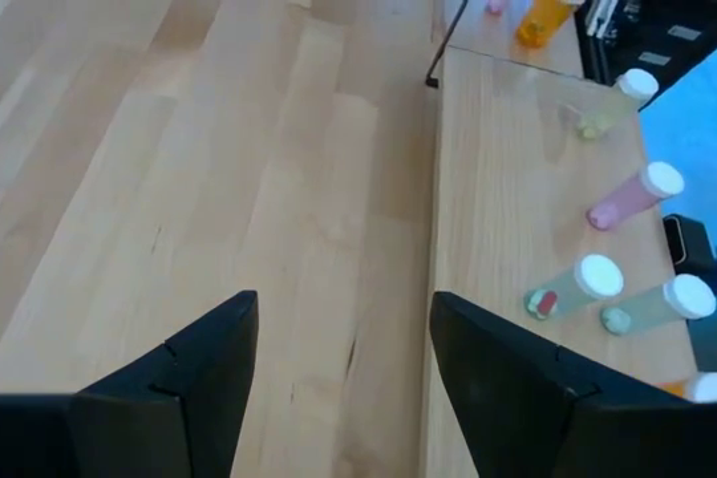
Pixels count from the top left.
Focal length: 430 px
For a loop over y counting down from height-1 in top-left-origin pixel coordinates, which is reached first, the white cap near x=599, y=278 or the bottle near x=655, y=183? the white cap
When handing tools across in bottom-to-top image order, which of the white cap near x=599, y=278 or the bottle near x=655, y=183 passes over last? the bottle
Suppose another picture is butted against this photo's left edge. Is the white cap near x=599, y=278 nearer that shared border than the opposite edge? no
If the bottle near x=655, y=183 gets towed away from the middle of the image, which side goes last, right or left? left
